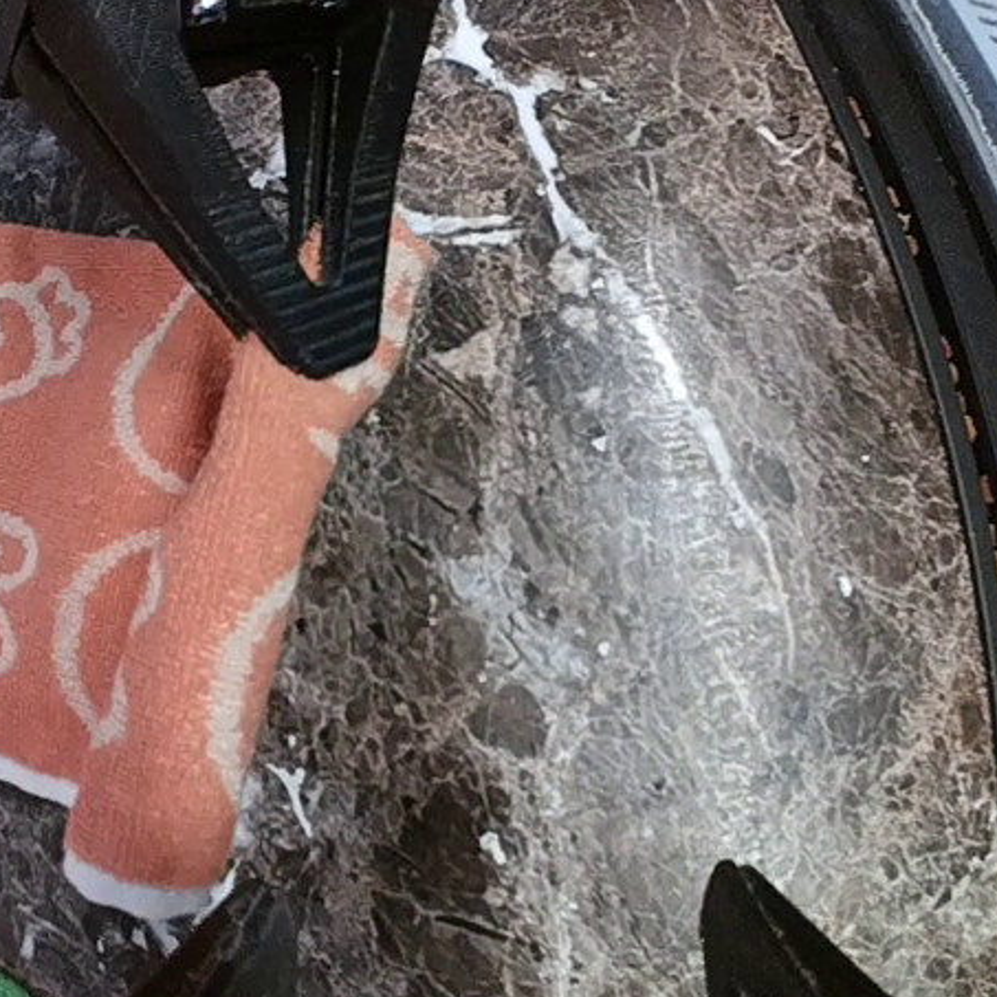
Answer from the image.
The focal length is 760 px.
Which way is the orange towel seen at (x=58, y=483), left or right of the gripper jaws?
left
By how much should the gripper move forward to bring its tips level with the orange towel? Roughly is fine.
79 millimeters
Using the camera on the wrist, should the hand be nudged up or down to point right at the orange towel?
up
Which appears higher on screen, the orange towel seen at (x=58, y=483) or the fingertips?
the orange towel seen at (x=58, y=483)
